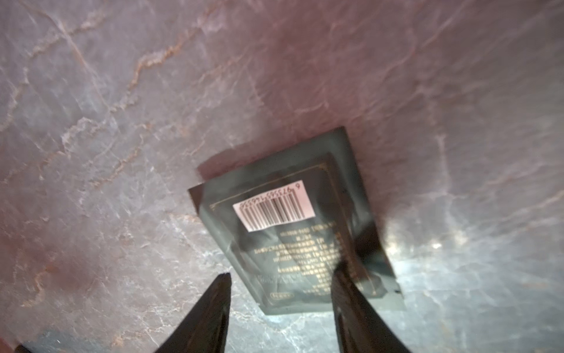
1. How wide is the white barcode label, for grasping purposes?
1.6 cm
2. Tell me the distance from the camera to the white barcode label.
9.2 cm
